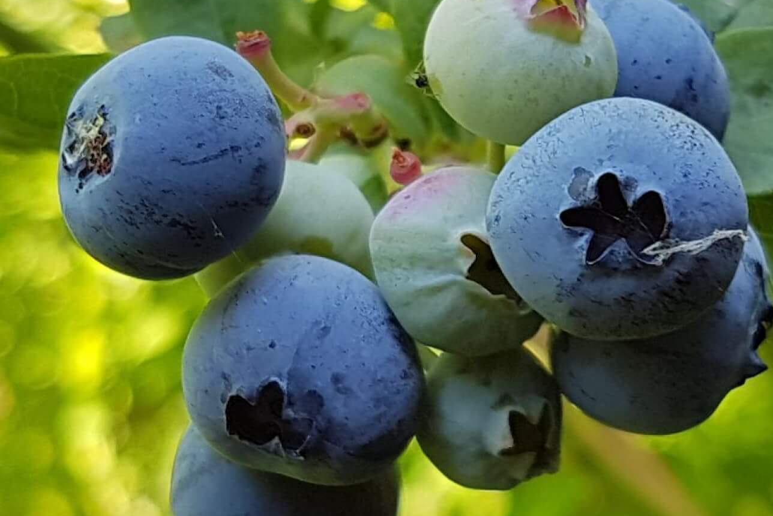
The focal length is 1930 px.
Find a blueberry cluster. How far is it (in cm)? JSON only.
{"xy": [428, 265], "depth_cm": 12.4}
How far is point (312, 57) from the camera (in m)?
0.153
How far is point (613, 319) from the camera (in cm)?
11.6
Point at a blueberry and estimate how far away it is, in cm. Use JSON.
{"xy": [619, 221], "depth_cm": 11.5}
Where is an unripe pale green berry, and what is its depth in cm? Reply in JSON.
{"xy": [517, 51], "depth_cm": 12.3}
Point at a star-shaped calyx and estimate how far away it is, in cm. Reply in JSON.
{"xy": [619, 220], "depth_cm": 11.5}
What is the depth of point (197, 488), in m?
0.133
